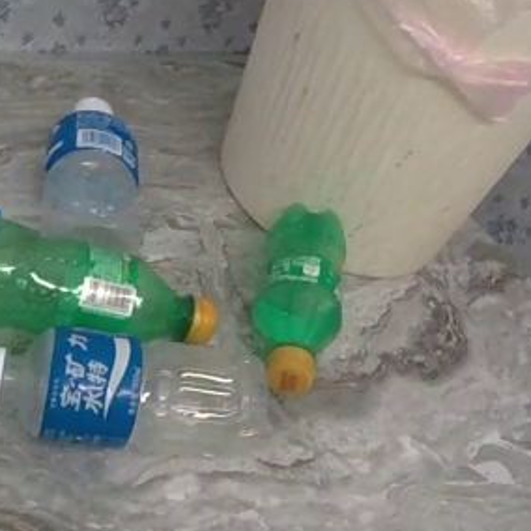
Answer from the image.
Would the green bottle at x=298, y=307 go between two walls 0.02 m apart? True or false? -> False.
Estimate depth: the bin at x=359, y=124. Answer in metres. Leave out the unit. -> 0.507
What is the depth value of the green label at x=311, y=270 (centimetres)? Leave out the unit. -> 49.5
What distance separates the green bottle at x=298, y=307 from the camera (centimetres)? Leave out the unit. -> 47.8
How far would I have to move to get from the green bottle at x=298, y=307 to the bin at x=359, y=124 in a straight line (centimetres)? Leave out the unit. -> 13.9
